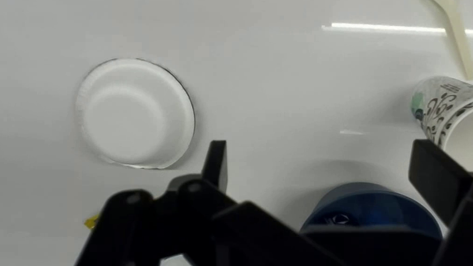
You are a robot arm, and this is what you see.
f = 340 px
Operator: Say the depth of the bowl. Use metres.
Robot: The camera is 0.460 meters from the bowl.
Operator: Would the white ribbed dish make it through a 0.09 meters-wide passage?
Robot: no
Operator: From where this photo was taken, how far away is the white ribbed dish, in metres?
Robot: The camera is 0.436 meters from the white ribbed dish.
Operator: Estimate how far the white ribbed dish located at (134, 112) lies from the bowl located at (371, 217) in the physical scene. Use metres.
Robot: That's roughly 0.340 meters.
